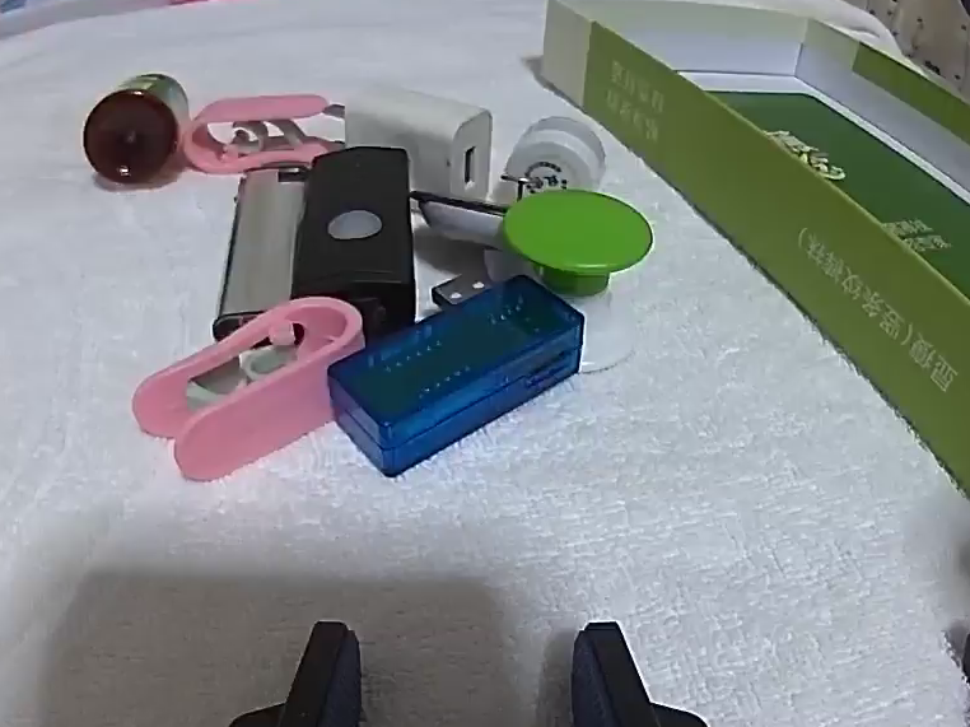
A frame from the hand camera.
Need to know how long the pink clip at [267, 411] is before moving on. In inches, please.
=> Looks like 1.7 inches.
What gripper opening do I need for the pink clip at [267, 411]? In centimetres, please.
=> My estimate is 2.6 centimetres.
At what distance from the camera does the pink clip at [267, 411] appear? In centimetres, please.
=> The depth is 14.9 centimetres.
